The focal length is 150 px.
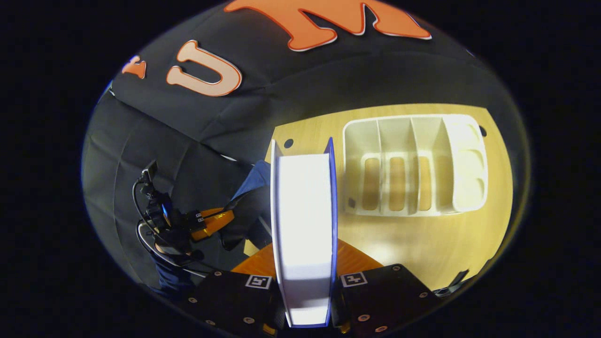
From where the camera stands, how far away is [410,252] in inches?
11.56

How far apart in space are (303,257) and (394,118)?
337mm

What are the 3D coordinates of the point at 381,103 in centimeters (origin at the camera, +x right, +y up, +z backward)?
(29.0, 27.9, -43.6)

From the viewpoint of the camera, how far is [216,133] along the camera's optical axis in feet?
2.284

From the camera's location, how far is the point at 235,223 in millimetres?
339

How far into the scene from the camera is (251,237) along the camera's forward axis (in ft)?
1.832

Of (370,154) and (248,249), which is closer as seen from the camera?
(370,154)

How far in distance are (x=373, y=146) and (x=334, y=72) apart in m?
0.269

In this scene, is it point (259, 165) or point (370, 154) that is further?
point (259, 165)

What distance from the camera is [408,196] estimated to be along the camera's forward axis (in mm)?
352

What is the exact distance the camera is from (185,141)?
659 mm

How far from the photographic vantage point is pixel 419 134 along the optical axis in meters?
0.275

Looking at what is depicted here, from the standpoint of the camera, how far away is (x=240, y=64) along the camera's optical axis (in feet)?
0.946

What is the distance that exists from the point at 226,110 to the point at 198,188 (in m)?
0.594

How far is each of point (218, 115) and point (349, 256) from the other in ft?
2.400

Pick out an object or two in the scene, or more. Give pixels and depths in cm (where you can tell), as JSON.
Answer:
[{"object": "white bookshelf", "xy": [413, 164]}, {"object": "book", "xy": [304, 225], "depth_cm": 9.9}]

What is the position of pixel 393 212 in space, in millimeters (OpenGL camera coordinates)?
(269, -131, -368)
